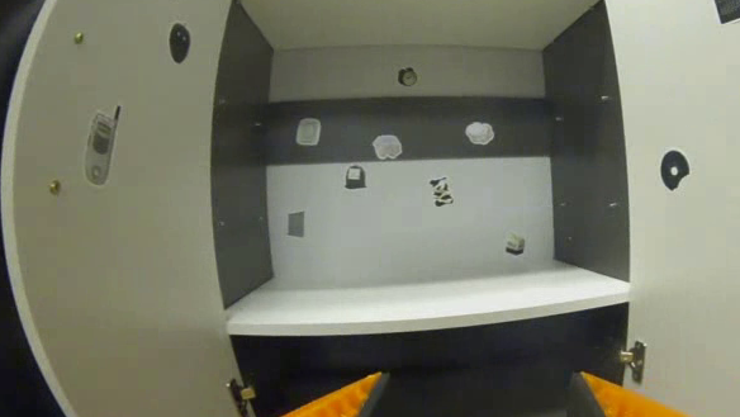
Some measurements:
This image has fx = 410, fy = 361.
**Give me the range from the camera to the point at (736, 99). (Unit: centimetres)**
20.6 cm from the camera.

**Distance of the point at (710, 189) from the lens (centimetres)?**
It's roughly 24.9 cm from the lens.

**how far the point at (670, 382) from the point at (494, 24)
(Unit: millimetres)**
Around 603 mm.

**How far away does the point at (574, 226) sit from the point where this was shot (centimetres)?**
56.3 cm from the camera.

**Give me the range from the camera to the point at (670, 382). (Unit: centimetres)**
Roughly 29.0 cm.

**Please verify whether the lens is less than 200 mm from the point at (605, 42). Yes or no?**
No.

